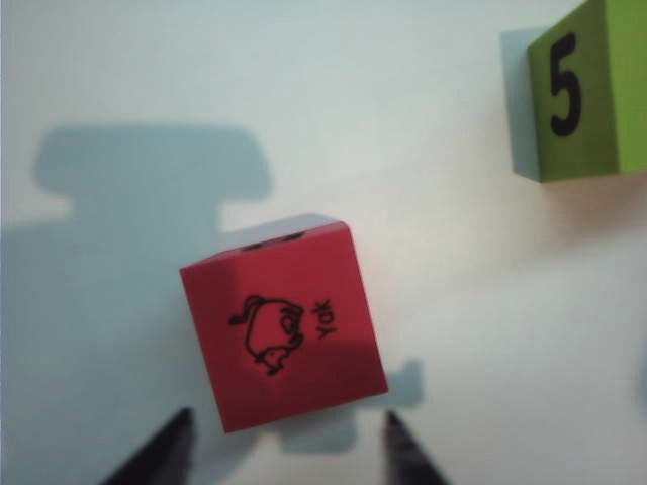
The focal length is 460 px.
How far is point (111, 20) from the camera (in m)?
0.17
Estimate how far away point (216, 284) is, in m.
0.13
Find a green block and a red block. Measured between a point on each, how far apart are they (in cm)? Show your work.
Green block: at (589, 61), depth ~ 13.6 cm
Red block: at (279, 308), depth ~ 13.0 cm
Gap in the image plane ~ 11.6 cm
Depth gap = 13.6 - 13.0 = 0.6 cm
Total distance = sqrt(gap in the image plane**2 + depth gap**2) = sqrt(11.6**2 + 0.6**2) = 11.6 cm
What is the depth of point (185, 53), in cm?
17.3
